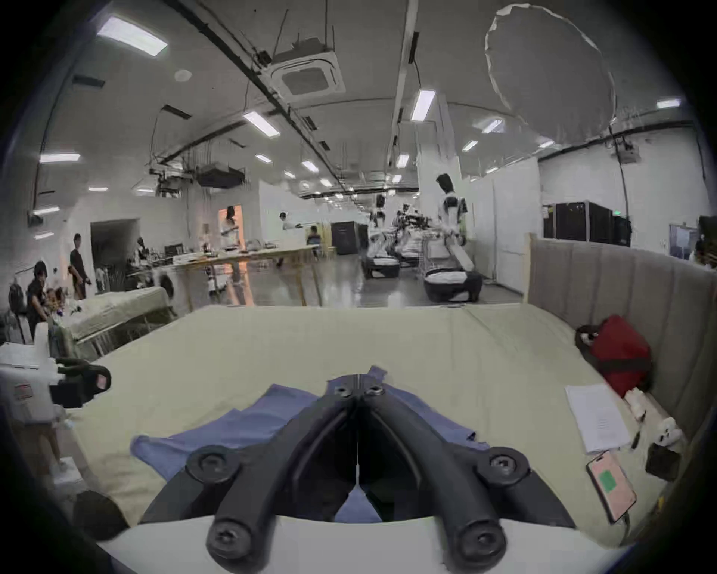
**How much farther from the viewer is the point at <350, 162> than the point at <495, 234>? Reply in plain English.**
The gap is 17 feet.

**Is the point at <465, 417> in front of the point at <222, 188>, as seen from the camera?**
yes

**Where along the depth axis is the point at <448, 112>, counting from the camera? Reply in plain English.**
Looks like 16 feet.

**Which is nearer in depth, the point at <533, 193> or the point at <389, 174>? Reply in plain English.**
It's the point at <533, 193>.

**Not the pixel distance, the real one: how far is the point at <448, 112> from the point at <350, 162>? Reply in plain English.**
approx 15 feet

